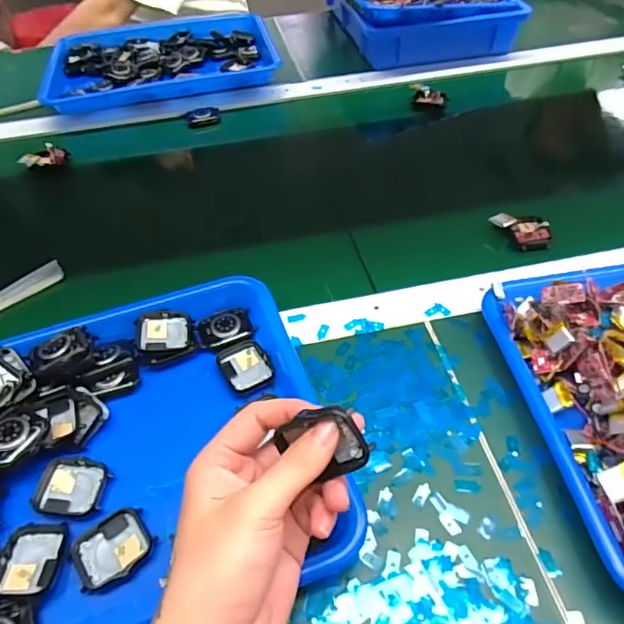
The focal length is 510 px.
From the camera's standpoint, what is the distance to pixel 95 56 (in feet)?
2.50

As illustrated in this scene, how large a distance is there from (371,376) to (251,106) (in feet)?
1.55

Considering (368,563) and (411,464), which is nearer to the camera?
(368,563)

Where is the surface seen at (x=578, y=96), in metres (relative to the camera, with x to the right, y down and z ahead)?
(0.641, -0.518, 1.233)

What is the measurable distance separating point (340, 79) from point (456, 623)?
67.7 cm

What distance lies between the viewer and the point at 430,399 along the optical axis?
0.39 metres

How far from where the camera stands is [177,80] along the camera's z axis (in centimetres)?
68.9

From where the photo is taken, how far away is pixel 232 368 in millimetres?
404

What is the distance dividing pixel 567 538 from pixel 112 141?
0.77 metres

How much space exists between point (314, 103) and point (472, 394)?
0.57m

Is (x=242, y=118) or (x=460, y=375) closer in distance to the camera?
(x=460, y=375)

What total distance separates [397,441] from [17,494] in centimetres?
26.2

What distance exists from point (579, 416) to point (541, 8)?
912mm

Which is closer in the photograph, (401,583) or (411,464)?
(401,583)

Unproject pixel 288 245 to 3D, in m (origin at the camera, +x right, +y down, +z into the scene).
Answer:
(-0.062, -0.175, 1.359)

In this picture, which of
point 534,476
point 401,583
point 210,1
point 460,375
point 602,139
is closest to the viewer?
point 401,583

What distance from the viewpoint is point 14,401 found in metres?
0.37

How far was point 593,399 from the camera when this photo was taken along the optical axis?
366 mm

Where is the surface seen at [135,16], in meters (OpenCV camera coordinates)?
(-0.340, -0.569, 0.982)

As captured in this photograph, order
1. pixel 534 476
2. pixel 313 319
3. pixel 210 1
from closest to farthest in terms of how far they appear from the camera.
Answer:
1. pixel 534 476
2. pixel 313 319
3. pixel 210 1

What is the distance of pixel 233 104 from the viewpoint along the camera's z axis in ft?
2.32

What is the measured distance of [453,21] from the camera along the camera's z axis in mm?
719

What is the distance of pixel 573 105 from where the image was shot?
1255 mm
